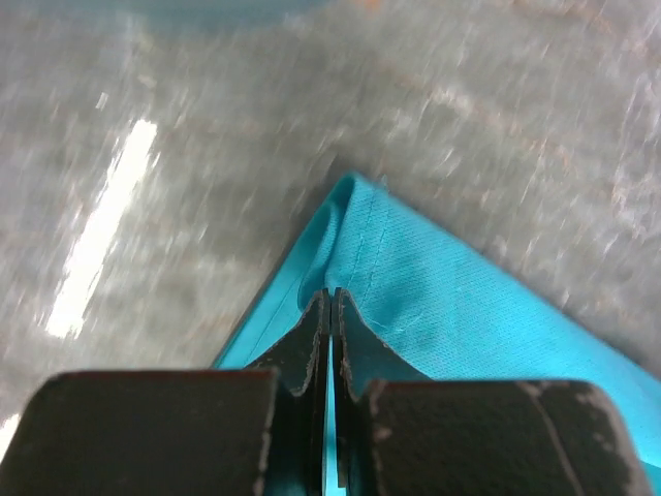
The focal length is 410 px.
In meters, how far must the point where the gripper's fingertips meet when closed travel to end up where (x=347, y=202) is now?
0.048

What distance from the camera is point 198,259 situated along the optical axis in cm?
17.0

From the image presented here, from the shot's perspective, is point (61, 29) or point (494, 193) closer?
point (61, 29)

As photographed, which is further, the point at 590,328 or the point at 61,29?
the point at 590,328

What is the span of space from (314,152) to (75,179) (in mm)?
91

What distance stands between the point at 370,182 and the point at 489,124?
0.210 feet

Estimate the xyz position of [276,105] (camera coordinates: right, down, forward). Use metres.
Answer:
(-0.024, -0.057, 0.161)

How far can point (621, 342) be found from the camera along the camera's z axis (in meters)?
0.258

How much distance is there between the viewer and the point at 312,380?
0.237 ft

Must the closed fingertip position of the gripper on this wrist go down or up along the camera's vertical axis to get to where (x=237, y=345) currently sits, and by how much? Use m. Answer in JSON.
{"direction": "down", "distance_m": 0.025}

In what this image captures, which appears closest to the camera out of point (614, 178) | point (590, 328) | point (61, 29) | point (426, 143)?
point (61, 29)

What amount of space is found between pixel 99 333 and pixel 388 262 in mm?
127

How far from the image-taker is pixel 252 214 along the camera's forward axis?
171mm

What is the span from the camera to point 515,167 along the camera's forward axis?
0.199m

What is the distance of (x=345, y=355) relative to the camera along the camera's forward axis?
0.086m

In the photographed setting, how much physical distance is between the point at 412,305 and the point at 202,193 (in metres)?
0.107

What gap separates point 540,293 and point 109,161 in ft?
0.729

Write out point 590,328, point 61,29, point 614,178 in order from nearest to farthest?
point 61,29 → point 614,178 → point 590,328

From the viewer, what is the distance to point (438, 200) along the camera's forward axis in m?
0.193

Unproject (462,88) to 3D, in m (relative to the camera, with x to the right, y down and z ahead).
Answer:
(0.056, -0.072, 0.180)

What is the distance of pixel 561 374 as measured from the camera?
8.97 inches

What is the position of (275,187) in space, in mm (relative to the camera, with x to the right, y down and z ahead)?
(-26, -26, 170)

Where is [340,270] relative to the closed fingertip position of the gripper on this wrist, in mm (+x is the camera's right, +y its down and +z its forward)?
(3, -9, 30)

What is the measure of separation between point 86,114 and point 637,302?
1.018 feet

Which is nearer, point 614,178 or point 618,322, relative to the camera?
point 614,178

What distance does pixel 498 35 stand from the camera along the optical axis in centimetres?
17.8

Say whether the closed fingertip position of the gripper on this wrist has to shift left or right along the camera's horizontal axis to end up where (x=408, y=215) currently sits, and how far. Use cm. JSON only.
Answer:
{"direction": "right", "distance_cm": 3.5}
